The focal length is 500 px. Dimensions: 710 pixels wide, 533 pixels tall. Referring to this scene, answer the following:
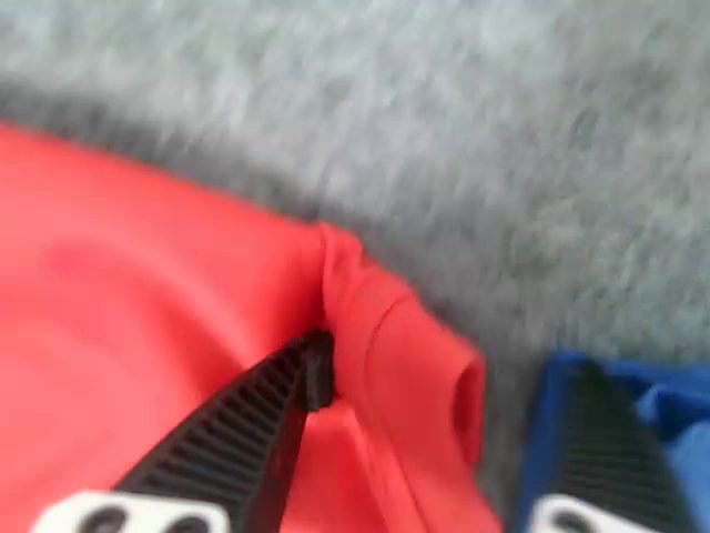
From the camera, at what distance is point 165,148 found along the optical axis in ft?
0.36

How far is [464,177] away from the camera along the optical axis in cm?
11.3

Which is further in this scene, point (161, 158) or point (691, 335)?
point (691, 335)

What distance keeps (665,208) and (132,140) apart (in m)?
0.12

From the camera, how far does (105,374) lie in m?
0.12

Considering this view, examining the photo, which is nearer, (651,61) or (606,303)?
(651,61)

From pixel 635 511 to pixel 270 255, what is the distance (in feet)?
0.26

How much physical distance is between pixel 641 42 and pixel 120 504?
126 millimetres

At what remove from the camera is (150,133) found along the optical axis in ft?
0.35

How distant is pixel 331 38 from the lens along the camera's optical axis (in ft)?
0.33

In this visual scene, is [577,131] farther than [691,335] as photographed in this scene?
No

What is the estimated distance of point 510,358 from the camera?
130 millimetres

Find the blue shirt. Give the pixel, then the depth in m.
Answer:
[666,411], 0.111 m

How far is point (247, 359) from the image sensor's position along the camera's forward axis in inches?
4.66

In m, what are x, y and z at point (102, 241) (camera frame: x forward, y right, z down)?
(0.106, -0.056, -0.005)

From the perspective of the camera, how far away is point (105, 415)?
4.81 inches

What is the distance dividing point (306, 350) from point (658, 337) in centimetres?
9.0

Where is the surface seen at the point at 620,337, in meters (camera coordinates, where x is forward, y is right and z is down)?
(0.129, 0.065, 0.018)
